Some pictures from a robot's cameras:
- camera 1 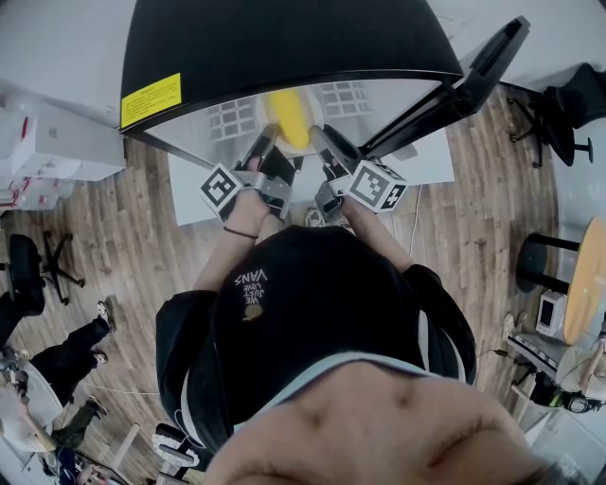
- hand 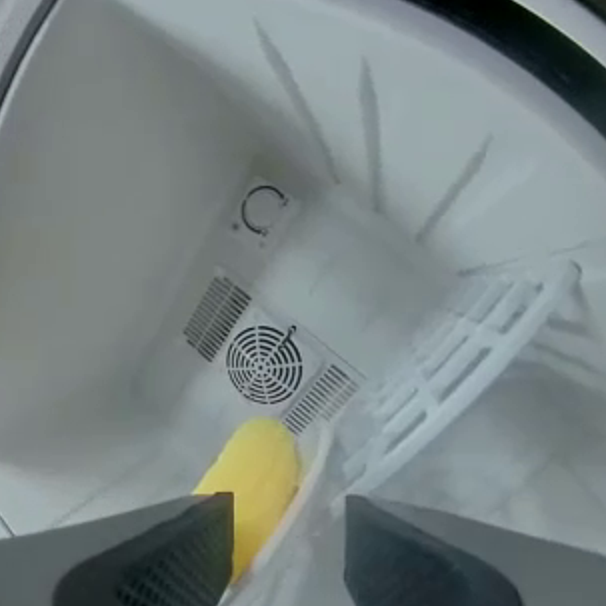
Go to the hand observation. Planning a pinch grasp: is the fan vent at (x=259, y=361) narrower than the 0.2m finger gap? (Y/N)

Y

